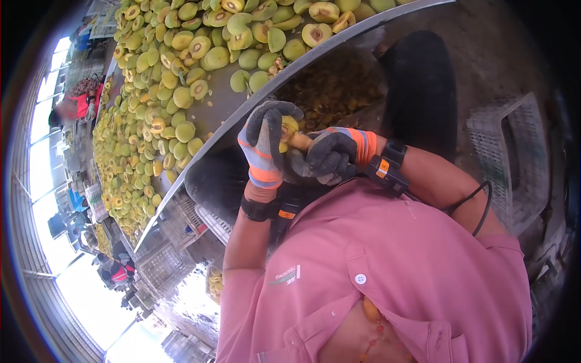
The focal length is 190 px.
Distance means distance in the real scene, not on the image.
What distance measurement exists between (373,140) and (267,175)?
0.174 metres

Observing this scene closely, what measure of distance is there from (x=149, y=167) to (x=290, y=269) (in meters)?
0.740

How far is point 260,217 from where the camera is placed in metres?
0.318

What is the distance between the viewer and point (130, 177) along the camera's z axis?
69.4 centimetres

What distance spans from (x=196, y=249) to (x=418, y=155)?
178.4cm

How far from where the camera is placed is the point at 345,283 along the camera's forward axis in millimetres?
169

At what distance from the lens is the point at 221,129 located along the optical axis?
0.387 meters

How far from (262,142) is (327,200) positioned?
165 millimetres

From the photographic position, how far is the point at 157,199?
67.1cm

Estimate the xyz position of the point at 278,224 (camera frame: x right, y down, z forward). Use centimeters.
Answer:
(-3.1, 6.2, 35.0)

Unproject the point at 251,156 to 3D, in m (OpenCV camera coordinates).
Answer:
(-0.059, -0.048, 0.248)

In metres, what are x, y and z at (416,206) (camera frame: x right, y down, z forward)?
(0.149, 0.017, 0.193)

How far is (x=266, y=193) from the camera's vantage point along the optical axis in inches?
11.56

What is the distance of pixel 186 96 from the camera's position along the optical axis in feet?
1.308

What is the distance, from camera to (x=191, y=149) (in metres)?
0.461

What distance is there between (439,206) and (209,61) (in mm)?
558

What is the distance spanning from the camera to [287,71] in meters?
0.290
